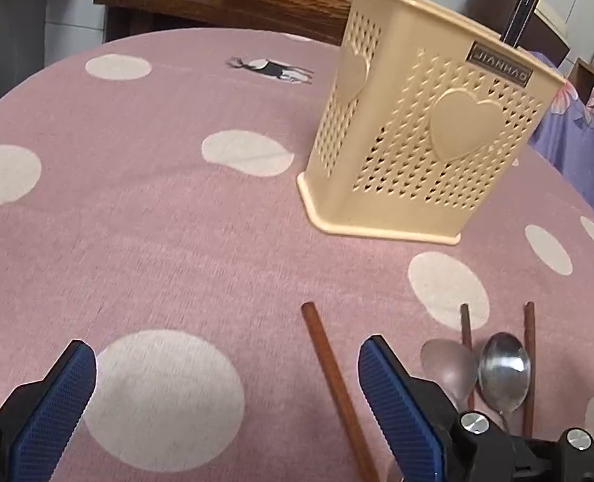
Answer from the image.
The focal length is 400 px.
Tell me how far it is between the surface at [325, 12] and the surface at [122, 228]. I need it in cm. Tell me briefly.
Best guess: 65.8 centimetres.
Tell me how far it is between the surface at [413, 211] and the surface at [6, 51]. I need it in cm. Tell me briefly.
Best guess: 84.1 centimetres.
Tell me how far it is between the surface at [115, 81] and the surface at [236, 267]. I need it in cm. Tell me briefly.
Best guess: 24.3 centimetres.
